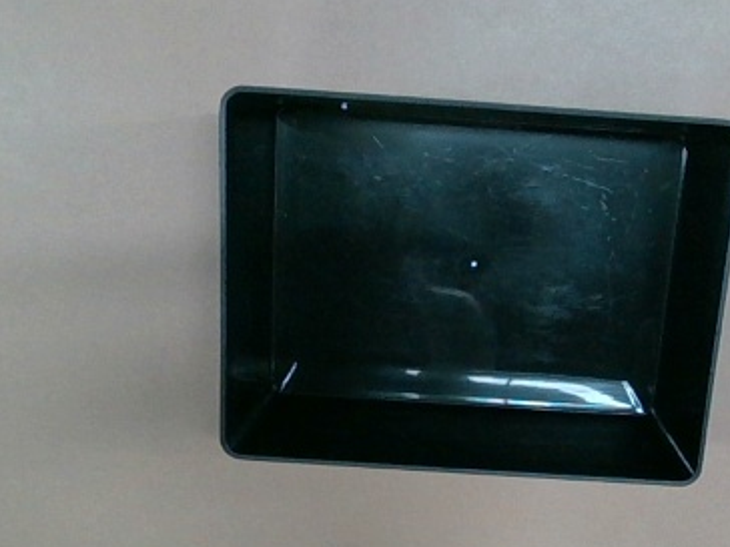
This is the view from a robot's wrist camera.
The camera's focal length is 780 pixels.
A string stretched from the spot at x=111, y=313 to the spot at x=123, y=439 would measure 0.10 meters.
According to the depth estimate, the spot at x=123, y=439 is 0.65 meters from the camera.
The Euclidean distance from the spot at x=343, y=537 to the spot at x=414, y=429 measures 0.14 meters.
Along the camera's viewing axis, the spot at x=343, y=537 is 0.64 meters out.
